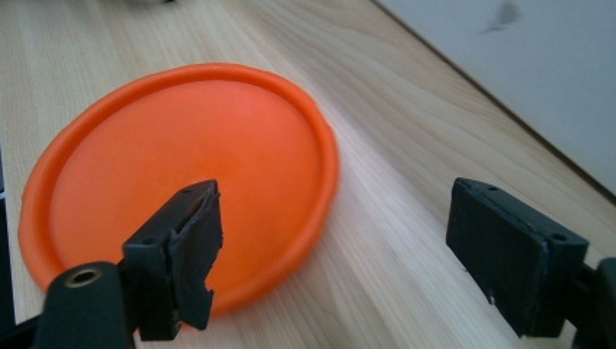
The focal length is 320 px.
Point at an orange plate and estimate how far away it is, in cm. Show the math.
Location: (207, 121)
Endpoints: (39, 162), (329, 204)
Apparent size = sqrt((329 - 39)**2 + (204 - 162)**2) = 293 px
True size ~ 15.7 cm
Depth = focal length * true size / apparent size = 320 * 15.7 / 293 = 17.1 cm
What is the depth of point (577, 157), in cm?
15.9
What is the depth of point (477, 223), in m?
0.082
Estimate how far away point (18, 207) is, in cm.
17.0
